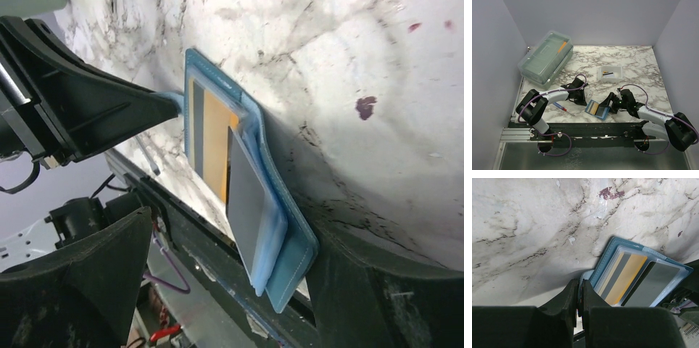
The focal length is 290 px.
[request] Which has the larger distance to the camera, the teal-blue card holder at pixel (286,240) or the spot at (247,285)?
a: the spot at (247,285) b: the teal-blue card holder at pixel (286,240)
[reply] a
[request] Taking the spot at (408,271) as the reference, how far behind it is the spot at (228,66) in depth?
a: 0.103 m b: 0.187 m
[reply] a
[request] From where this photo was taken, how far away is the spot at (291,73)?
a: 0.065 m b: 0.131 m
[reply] b
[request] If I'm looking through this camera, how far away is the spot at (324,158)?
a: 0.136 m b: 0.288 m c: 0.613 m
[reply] a
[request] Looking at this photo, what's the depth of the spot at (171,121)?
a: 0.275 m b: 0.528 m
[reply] a
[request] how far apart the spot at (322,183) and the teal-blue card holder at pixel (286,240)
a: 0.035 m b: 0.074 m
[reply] a
